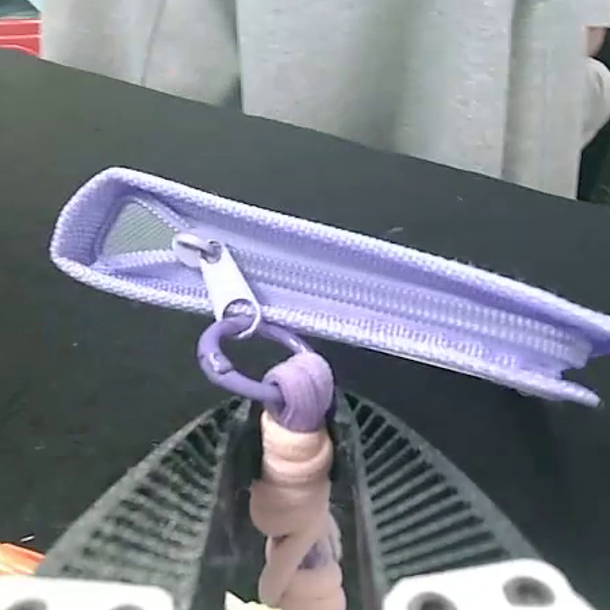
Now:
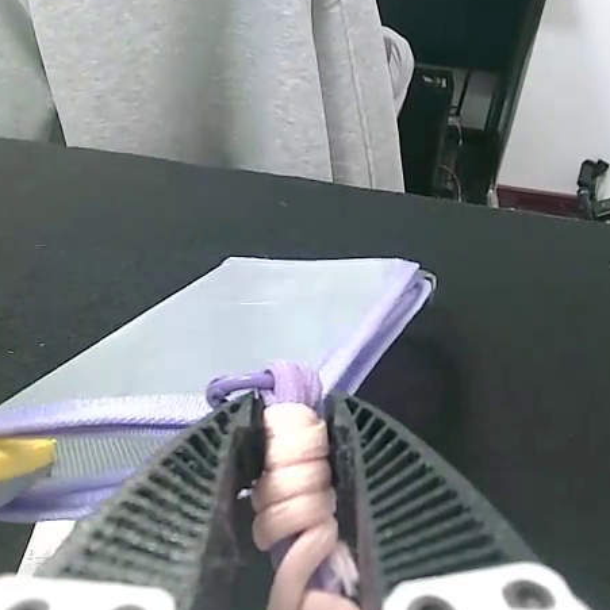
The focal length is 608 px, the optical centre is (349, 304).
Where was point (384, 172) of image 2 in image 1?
[556, 183]
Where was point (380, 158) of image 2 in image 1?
[555, 169]
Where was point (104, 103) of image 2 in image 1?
[287, 77]
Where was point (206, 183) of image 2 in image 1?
[379, 168]
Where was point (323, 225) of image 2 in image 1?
[497, 229]
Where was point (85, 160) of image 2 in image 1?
[266, 129]
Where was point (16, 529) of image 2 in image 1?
hidden
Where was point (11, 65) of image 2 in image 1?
[208, 30]
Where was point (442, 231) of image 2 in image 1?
out of view
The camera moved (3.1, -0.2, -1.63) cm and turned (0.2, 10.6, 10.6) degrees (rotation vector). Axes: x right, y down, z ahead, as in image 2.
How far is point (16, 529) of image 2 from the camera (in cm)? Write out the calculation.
Same point in image 1: hidden, so can't triangulate
Depth ≈ 26.3 cm
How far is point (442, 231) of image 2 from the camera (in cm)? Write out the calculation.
Same point in image 1: out of view, so can't triangulate
Depth ≈ 44.6 cm
